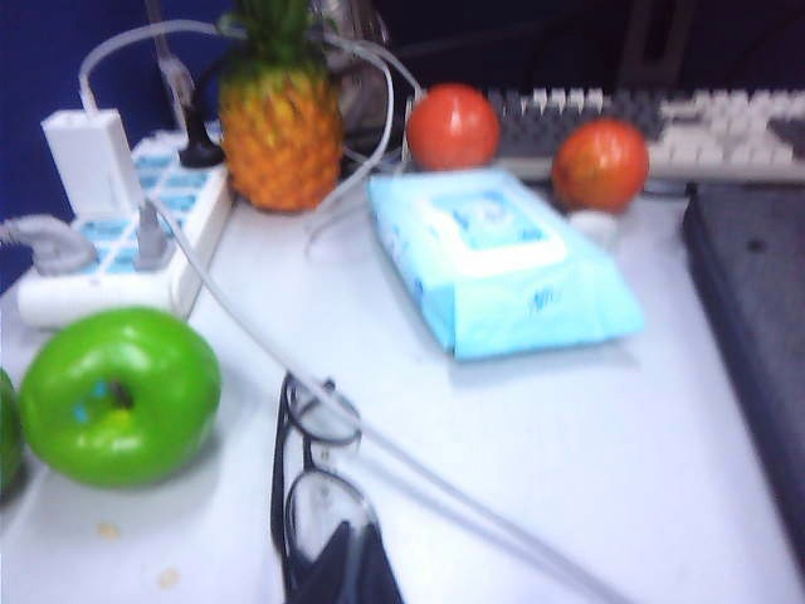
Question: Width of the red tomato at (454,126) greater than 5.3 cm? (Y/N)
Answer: Y

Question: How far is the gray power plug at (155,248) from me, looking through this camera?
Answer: 36.4 cm

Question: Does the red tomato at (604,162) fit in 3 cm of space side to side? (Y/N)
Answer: N

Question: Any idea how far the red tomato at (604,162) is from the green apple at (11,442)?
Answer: 41.5 cm

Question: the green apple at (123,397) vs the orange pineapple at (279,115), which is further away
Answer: the orange pineapple

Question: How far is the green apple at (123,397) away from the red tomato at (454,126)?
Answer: 31.2 cm

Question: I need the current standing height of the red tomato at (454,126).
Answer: 9.7 cm

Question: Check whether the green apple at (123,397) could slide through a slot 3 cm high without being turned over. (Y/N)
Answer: N

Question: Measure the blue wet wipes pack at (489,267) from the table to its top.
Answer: 4.3 cm

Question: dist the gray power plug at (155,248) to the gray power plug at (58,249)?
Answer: 6.1 cm

